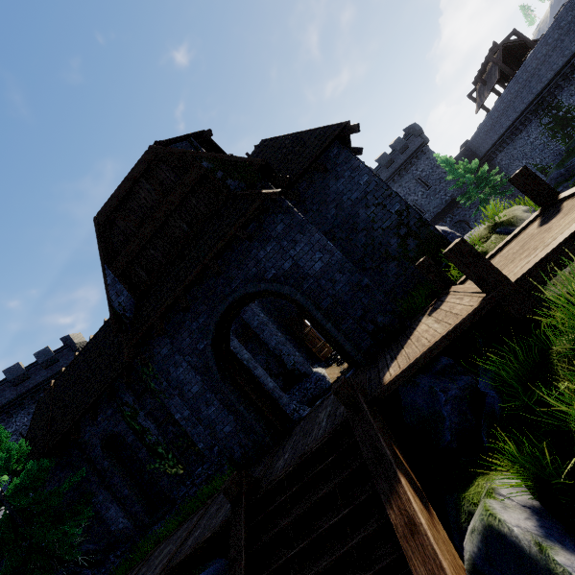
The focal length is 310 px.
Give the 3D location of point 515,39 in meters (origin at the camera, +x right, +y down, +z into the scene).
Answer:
(21.03, -22.82, 28.52)

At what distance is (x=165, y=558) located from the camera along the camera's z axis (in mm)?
7555

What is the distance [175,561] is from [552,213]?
36.2 feet

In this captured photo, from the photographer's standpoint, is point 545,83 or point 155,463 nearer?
point 155,463

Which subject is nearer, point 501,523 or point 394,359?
point 501,523

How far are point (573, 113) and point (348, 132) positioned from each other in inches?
1148

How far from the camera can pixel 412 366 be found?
5099 mm

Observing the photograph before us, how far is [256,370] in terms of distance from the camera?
12092 mm

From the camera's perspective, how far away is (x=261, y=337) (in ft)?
56.6

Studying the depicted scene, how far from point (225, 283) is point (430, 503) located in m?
6.74

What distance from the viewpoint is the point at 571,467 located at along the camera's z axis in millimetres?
3083

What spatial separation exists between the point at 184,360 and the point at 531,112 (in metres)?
38.1

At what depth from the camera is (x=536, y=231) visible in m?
6.44

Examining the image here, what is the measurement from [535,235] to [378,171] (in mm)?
38503

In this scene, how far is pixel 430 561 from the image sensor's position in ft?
10.2

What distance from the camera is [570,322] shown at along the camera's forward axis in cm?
390

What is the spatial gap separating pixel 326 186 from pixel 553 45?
26147 mm

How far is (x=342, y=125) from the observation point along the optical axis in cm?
1053

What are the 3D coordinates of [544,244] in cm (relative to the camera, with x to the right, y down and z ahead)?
(449, -76, 538)

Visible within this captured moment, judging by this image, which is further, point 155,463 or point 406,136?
point 406,136

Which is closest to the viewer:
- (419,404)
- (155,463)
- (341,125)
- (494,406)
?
(494,406)

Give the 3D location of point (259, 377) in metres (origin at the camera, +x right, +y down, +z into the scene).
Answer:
(-1.07, 3.46, 11.79)

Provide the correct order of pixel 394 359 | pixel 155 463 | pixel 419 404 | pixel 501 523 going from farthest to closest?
pixel 155 463 > pixel 394 359 > pixel 419 404 > pixel 501 523
